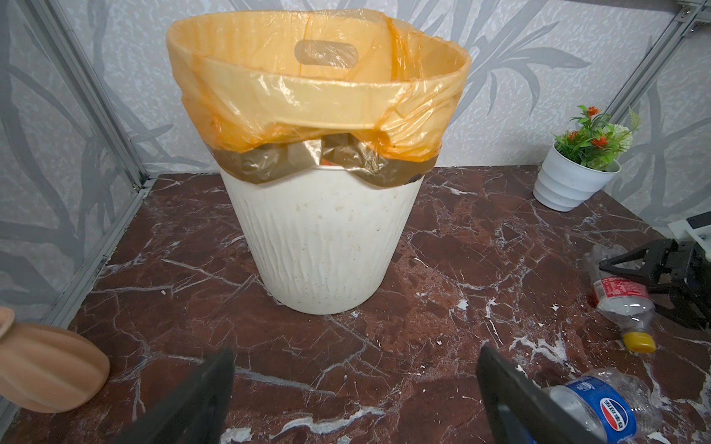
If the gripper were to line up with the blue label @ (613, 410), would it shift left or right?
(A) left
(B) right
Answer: (B)
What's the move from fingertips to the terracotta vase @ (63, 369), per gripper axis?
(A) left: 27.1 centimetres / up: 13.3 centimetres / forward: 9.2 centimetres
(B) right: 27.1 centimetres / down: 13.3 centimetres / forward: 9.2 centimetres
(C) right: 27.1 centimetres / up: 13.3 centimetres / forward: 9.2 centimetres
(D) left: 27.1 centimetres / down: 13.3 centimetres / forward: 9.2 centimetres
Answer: (D)
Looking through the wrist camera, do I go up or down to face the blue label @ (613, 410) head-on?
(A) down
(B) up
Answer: (A)
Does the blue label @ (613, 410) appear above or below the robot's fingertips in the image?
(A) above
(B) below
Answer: (B)
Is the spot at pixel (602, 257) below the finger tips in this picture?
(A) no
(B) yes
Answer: (A)
